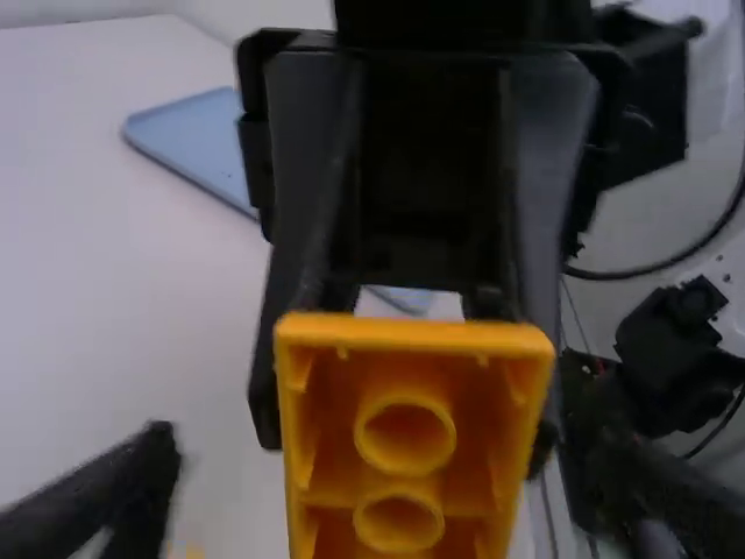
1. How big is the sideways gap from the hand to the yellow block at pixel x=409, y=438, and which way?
right: 0.3 centimetres
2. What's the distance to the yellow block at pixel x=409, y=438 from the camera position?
5.5 centimetres
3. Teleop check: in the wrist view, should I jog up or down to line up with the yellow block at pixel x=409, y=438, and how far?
up: 3.2 centimetres
